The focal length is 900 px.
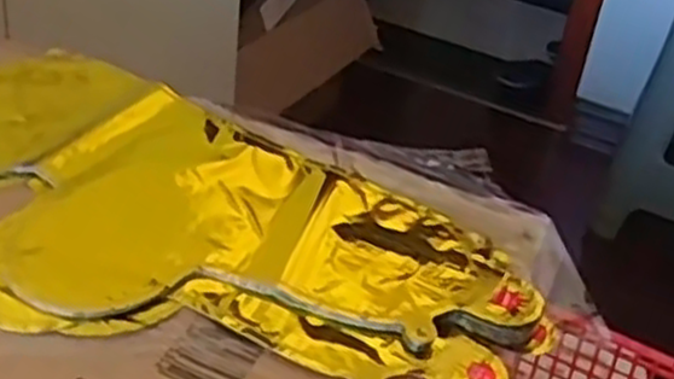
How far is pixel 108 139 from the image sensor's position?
58.1cm

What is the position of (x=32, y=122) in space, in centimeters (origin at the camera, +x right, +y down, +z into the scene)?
(-20.1, -4.5, 59.6)

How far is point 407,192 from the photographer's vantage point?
0.58 m

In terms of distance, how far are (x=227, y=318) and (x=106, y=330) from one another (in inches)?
2.38

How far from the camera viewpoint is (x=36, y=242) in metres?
0.49

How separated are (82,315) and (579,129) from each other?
2.28m

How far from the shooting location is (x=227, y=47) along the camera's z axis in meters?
1.65

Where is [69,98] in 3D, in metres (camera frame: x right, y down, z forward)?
(-0.184, -0.063, 0.620)

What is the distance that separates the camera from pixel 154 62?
1617mm

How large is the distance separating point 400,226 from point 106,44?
114.4 centimetres

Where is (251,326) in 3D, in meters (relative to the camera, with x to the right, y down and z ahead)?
(-0.044, 0.070, 0.472)

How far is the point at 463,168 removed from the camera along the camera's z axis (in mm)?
677

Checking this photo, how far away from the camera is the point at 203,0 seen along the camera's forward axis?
5.053 feet

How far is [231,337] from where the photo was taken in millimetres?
461

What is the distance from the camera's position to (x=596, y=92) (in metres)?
2.51
